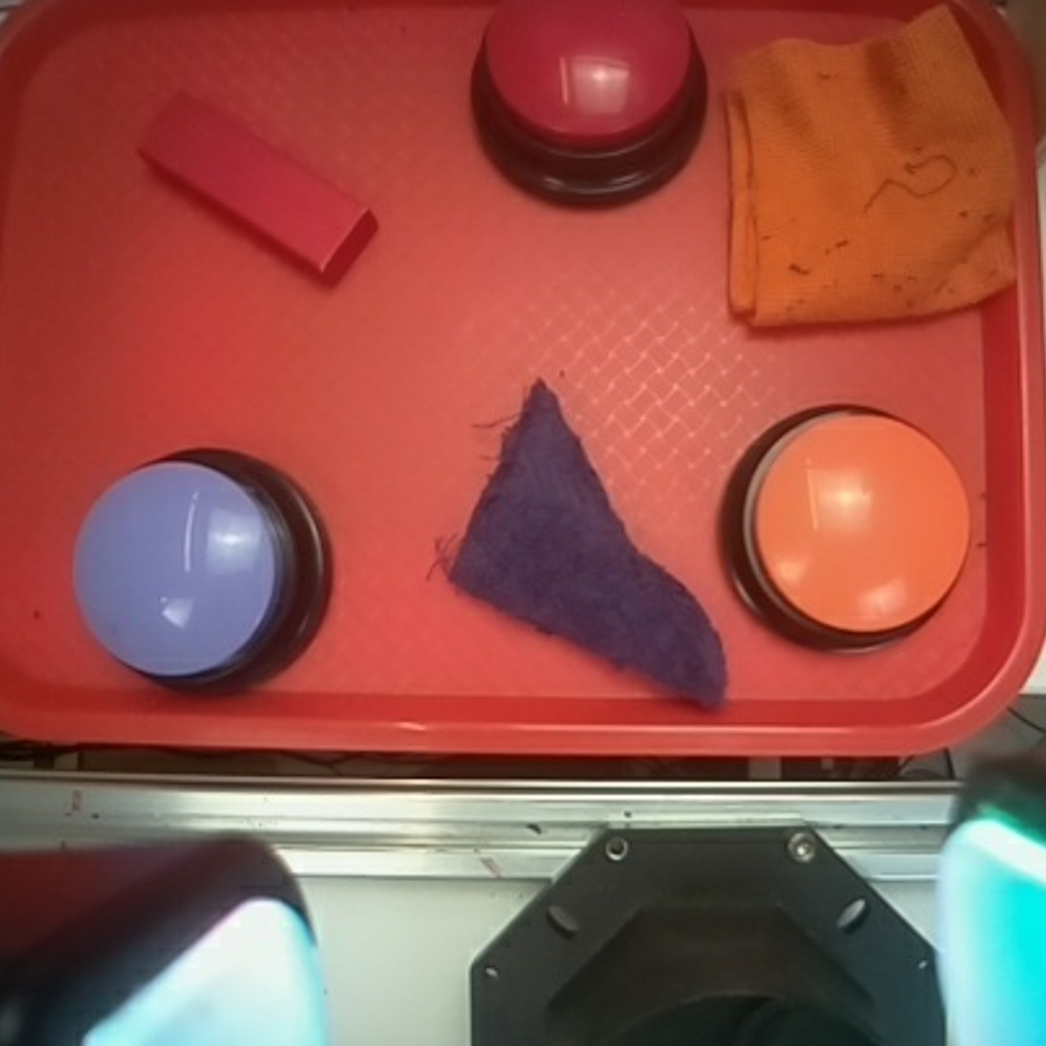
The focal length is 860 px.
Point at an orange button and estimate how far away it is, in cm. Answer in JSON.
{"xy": [855, 526], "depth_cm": 26.9}
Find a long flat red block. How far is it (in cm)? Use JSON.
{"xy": [257, 185], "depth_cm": 29.0}
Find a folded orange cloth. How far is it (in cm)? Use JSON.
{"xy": [863, 166], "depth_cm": 28.8}
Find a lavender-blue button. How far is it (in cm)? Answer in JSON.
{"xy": [192, 568], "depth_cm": 26.4}
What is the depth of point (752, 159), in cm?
29.5
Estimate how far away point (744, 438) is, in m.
0.30
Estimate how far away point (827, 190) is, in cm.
29.0
